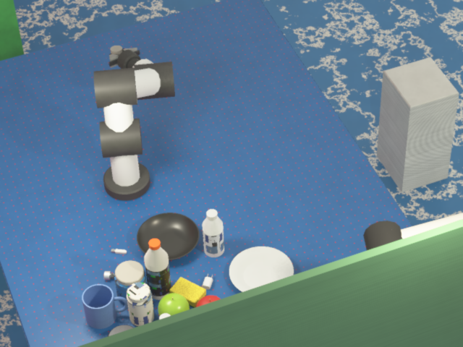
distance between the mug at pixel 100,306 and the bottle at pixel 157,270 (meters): 0.20
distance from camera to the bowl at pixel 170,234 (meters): 3.54
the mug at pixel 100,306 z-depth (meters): 3.37
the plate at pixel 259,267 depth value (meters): 3.44
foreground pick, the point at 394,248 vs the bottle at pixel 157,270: point at 394,248
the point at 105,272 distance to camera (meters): 3.42
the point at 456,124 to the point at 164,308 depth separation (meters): 1.60
